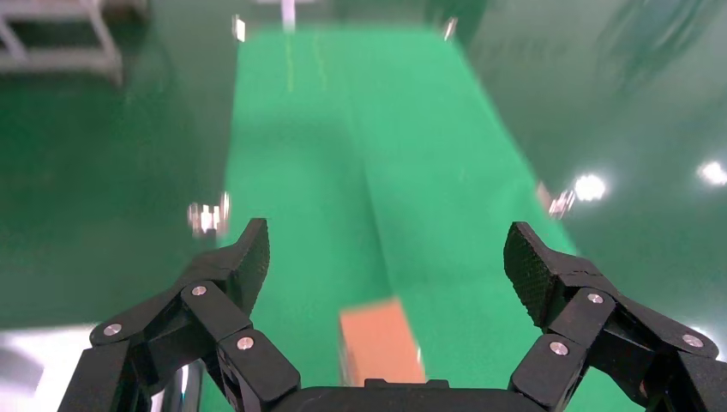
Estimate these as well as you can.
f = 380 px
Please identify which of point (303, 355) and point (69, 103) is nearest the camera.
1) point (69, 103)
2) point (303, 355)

2)

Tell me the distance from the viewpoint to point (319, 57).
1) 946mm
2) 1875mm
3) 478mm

1)

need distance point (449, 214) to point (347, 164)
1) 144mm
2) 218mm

2)

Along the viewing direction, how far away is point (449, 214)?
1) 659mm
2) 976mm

1)

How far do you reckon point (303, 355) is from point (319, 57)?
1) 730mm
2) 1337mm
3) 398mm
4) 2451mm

1)

